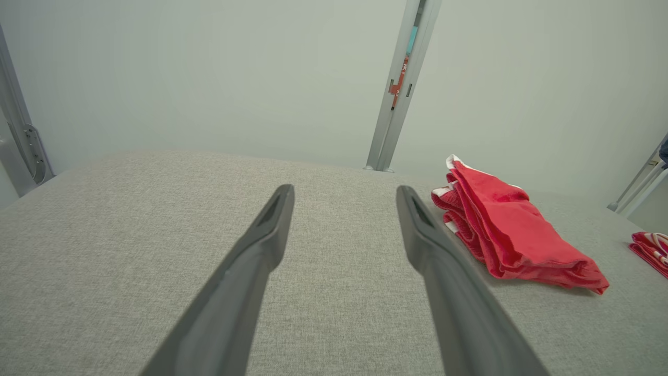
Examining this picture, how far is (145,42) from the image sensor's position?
61.1 cm

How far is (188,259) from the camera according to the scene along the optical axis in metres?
0.236

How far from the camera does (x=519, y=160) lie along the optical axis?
830 millimetres

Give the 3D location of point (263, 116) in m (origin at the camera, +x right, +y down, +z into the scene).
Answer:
(-0.199, -0.177, 0.716)

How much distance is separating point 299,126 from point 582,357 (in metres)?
0.690

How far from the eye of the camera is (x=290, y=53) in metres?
0.641

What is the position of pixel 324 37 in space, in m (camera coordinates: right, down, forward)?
(-0.023, -0.351, 0.627)

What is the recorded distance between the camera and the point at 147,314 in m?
0.188

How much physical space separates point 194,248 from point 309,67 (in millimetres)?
551

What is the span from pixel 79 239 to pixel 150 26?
591mm

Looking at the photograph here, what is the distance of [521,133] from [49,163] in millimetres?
1483

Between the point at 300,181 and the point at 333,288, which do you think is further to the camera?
the point at 300,181

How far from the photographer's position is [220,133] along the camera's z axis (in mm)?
733

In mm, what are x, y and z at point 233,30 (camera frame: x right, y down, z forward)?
(-244, -362, 609)

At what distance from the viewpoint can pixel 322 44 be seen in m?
0.634

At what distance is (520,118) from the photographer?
75.9 centimetres

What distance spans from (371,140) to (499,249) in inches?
21.51

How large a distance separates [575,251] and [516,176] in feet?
2.299

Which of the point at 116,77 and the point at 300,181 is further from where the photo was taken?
the point at 116,77

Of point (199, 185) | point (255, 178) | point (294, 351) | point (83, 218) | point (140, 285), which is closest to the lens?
point (294, 351)

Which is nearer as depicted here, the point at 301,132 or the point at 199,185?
the point at 199,185

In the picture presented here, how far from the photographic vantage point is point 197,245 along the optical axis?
0.824 ft

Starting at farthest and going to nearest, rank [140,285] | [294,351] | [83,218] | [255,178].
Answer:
1. [255,178]
2. [83,218]
3. [140,285]
4. [294,351]
